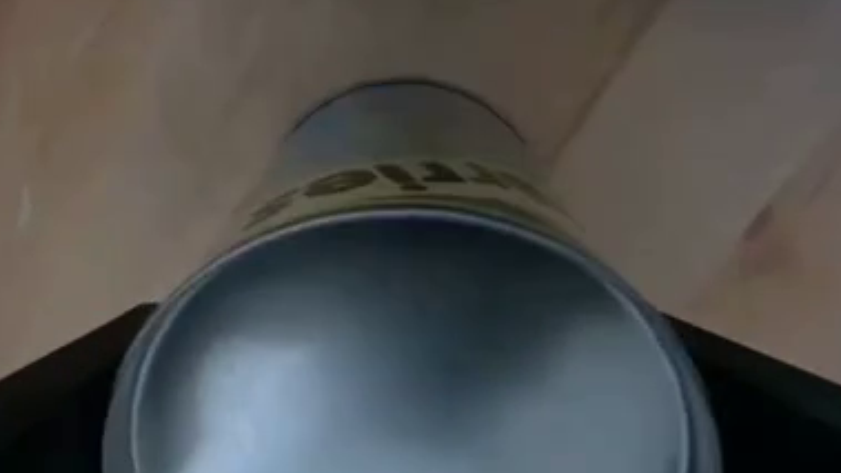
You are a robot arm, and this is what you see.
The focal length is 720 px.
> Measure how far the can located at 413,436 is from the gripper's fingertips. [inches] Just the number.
1.3
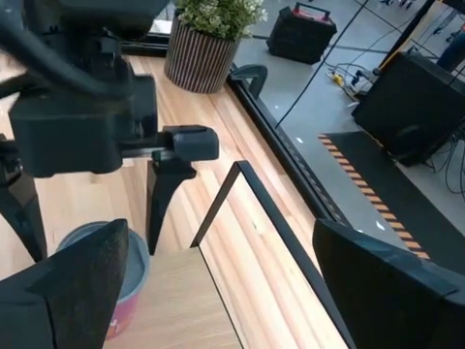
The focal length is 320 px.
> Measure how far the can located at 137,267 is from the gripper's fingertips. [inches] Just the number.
6.0
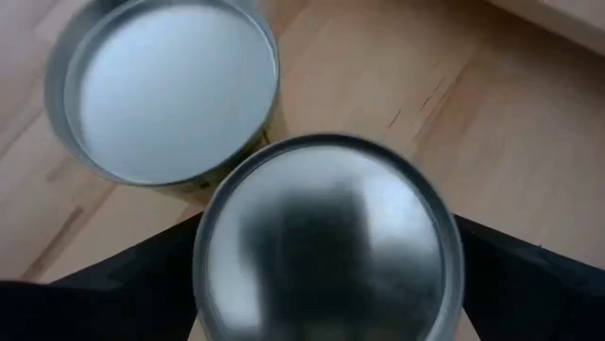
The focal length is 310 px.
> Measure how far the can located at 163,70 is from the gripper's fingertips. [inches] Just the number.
2.9
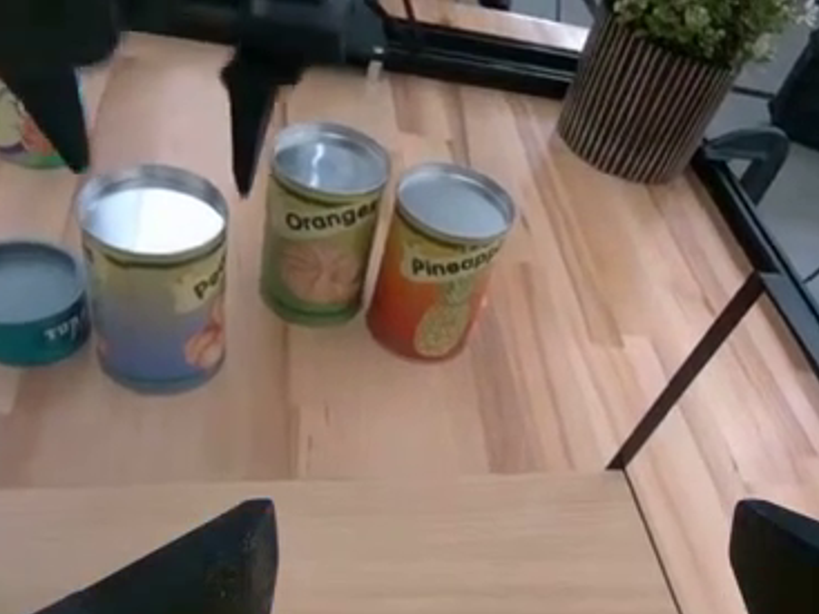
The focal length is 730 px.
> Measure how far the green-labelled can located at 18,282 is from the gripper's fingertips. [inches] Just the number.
14.6
